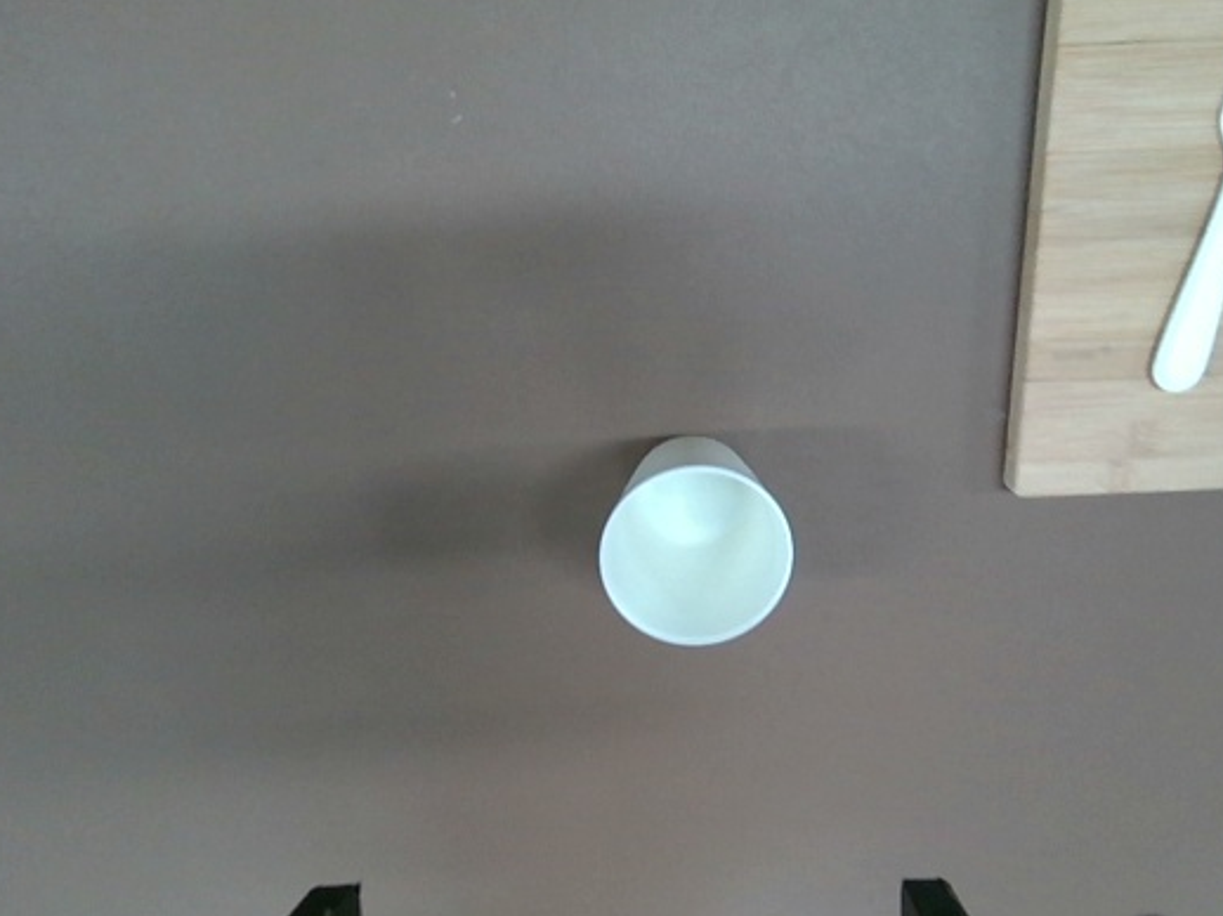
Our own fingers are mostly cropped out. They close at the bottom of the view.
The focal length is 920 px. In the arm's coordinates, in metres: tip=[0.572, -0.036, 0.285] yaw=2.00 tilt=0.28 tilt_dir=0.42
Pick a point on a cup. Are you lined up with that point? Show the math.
Cup: pixel (695, 553)
Going straight down, the gripper lands at: (663, 454)
Offset right in the picture ≈ 0.015 m
Offset up in the picture ≈ -0.045 m
Picture right, in the arm's axes = (cos(yaw), sin(yaw)) = (cos(2.00), sin(2.00)) = (-0.416, 0.909)
Picture up, in the arm's axes = (-sin(yaw), cos(yaw)) = (-0.909, -0.416)
Move = offset right * picture right + offset up * picture up = 0.015 * (-0.416, 0.909) + (-0.045) * (-0.909, -0.416) = (0.035, 0.032) m
New position = tip + move = (0.572, -0.036) + (0.035, 0.032) = (0.607, -0.004) m
Distance to move = sqrt(0.035^2 + 0.032^2) = 0.047 m
Lined up (within 0.02 m)? 0.047 >= 0.02, so no
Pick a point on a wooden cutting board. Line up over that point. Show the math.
Wooden cutting board: pixel (1141, 64)
Going straight down, the gripper lands at: (663, 454)
Offset right in the picture ≈ 0.192 m
Offset up in the picture ≈ 0.162 m
Picture right, in the arm's axes = (cos(yaw), sin(yaw)) = (cos(2.00), sin(2.00)) = (-0.416, 0.909)
Picture up, in the arm's axes = (-sin(yaw), cos(yaw)) = (-0.909, -0.416)
Move = offset right * picture right + offset up * picture up = 0.192 * (-0.416, 0.909) + 0.162 * (-0.909, -0.416) = (-0.227, 0.107) m
New position = tip + move = (0.572, -0.036) + (-0.227, 0.107) = (0.345, 0.071) m
Distance to move = sqrt((-0.227)^2 + 0.107^2) = 0.251 m
Lined up to begin with (within 0.02 m)? 0.251 >= 0.02, so no
